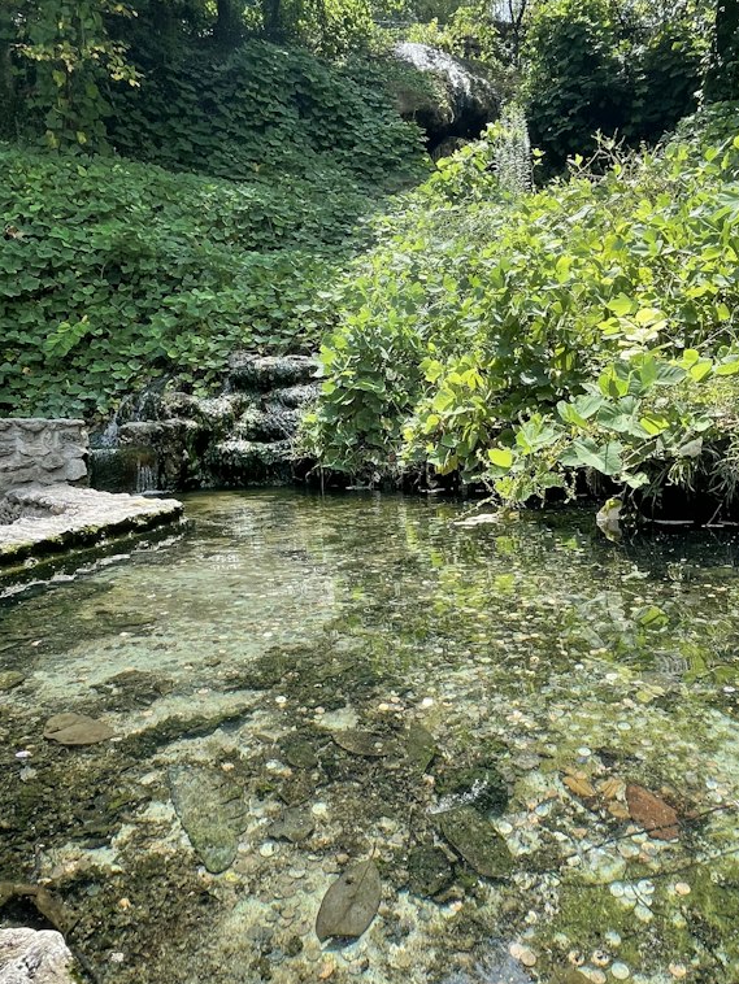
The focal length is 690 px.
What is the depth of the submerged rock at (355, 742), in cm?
162.7
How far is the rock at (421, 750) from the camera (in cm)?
159.3
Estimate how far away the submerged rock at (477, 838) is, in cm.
127.8
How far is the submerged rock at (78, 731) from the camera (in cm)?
172.1
